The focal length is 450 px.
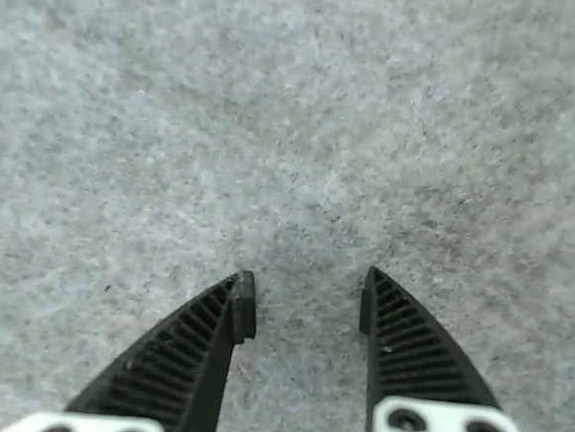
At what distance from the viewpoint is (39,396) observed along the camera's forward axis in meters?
0.128

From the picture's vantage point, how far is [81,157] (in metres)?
0.115

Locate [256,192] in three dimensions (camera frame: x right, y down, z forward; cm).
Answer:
(-0.8, -0.6, 11.9)

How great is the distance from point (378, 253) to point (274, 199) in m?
0.032

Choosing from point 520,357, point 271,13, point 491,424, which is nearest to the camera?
point 491,424

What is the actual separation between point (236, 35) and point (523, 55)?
0.239 ft

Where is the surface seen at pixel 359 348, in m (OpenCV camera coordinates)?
(0.020, 0.038, 0.129)

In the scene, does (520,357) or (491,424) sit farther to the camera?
(520,357)

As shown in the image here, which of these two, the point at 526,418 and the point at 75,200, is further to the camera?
the point at 526,418

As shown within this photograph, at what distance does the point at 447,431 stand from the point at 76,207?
3.89 inches

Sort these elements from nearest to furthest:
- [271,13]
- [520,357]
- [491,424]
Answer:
[491,424] < [271,13] < [520,357]

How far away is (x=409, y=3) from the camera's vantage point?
0.368 ft

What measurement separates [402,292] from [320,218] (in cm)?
2.8

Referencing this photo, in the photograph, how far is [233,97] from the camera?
4.48 inches

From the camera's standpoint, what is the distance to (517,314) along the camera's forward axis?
13.0 cm

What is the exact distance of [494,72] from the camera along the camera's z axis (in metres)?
0.117

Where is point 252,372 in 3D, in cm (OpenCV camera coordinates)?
(-1.0, 4.5, 12.9)

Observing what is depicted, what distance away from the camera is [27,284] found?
12.1 cm

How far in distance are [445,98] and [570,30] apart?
3.6 cm

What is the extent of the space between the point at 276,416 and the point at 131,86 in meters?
0.100

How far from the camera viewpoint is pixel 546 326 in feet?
0.431

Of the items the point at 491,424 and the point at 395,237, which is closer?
the point at 491,424

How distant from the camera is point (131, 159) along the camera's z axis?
0.115 m
